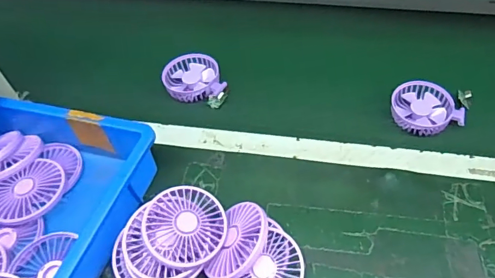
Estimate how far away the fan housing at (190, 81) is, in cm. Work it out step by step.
Endpoints: (161, 82), (226, 82)
Physical size ~ 10.6 cm
Apparent size = 226 - 161 = 65 px
Focal length ~ 410 px
Distance from the camera = focal length * physical size / apparent size = 410 * 10.6 / 65 = 66.9 cm
